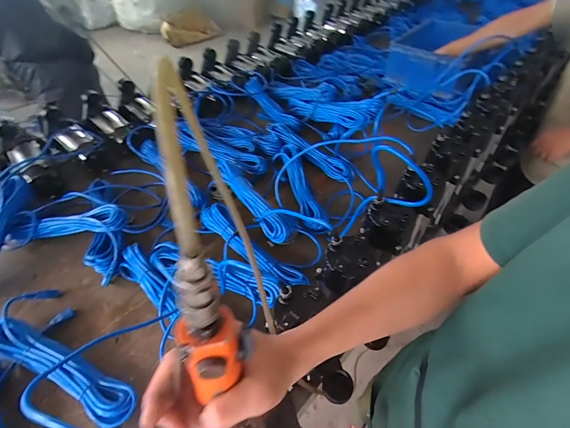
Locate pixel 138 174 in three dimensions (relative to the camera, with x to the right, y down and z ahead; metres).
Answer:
(-0.474, -0.128, 1.000)

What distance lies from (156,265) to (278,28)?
1.430 m

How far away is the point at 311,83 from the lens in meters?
1.370

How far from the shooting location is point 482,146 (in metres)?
0.751

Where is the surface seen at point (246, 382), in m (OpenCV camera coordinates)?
(-0.029, 0.127, 0.224)

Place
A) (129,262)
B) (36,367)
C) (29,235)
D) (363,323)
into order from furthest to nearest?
(29,235)
(129,262)
(36,367)
(363,323)

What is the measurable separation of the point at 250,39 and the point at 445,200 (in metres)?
1.214

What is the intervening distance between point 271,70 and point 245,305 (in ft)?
3.629

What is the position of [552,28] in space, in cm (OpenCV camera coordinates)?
(82.6, -57.1, 93.8)

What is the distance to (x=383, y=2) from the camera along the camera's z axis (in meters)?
2.129

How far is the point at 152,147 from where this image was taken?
40.29 inches

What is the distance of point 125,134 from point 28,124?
1.012 feet

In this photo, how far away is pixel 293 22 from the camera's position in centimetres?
164.5

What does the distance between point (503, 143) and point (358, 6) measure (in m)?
1.450

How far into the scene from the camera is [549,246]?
24.4cm

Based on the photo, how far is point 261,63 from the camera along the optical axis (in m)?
1.426

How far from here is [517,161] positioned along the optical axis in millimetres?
1022

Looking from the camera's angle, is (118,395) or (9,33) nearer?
(118,395)

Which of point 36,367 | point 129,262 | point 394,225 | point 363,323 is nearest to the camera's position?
point 363,323

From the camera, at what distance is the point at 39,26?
131.1cm

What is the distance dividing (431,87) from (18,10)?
1614mm

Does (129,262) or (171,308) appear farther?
(129,262)

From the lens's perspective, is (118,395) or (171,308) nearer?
(118,395)
